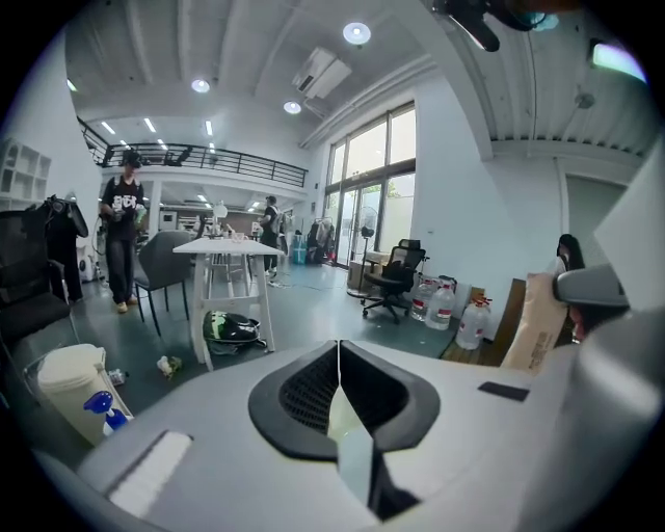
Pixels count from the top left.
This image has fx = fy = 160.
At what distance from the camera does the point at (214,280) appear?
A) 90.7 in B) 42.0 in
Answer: A) 90.7 in
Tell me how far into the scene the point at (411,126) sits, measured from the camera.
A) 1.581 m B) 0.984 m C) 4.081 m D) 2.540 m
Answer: D) 2.540 m
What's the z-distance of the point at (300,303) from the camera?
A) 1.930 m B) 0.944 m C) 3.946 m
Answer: A) 1.930 m
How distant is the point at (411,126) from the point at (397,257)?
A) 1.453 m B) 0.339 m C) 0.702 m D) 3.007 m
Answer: D) 3.007 m
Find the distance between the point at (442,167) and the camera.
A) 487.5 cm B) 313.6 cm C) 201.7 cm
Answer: C) 201.7 cm
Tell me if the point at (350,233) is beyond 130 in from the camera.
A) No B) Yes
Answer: B) Yes
